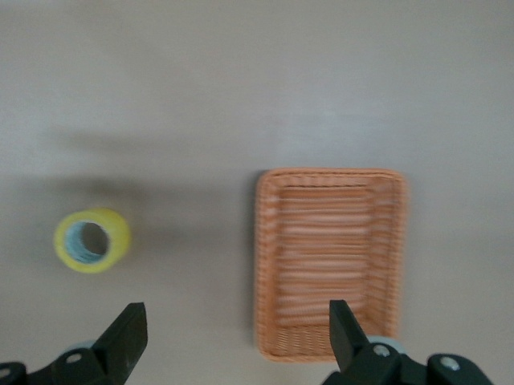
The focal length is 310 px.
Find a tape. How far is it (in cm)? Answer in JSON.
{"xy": [109, 238], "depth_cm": 52.1}
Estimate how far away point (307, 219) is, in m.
0.57
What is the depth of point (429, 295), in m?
0.60
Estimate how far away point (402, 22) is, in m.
0.54
